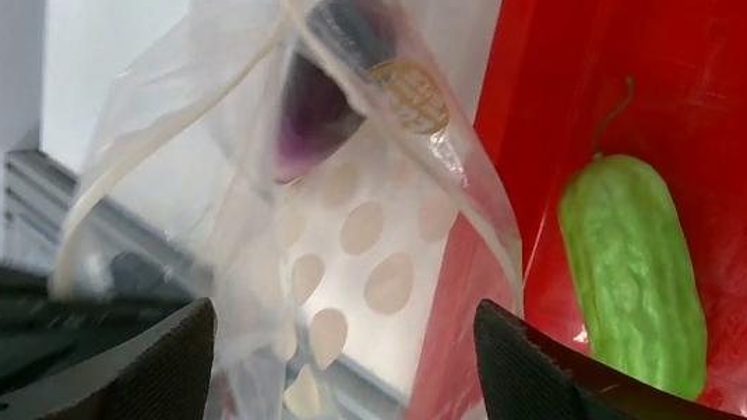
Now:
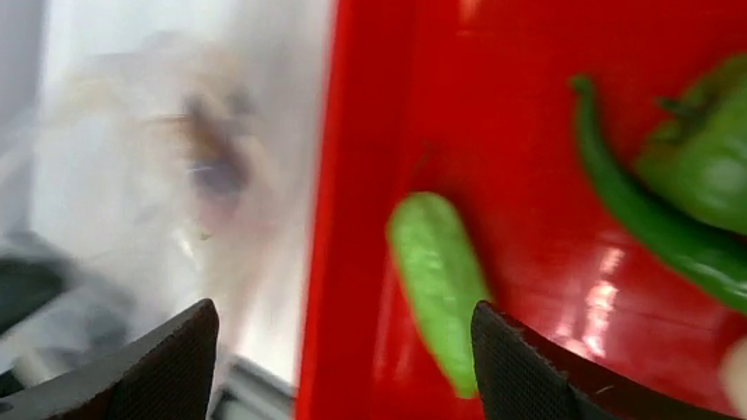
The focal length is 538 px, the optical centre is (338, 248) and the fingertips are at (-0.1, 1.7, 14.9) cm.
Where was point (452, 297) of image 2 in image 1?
[656, 314]
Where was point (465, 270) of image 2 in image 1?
[679, 276]
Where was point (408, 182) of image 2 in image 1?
[599, 138]
